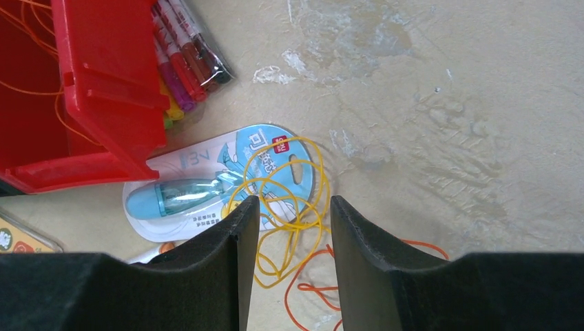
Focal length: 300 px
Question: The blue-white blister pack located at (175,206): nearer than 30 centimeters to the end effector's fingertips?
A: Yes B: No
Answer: A

